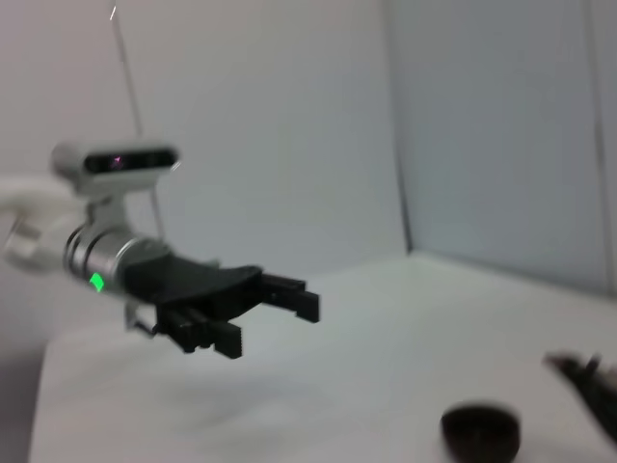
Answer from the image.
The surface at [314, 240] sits nine hundred thirty-two millimetres from the camera.
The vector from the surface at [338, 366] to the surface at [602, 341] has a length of two hundred forty-eight millimetres.
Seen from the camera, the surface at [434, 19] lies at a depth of eight hundred ten millimetres.
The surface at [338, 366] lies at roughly five hundred eighty-two millimetres from the camera.
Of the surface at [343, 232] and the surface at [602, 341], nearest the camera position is the surface at [602, 341].
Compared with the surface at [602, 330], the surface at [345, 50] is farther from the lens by three hundred thirty-one millimetres.
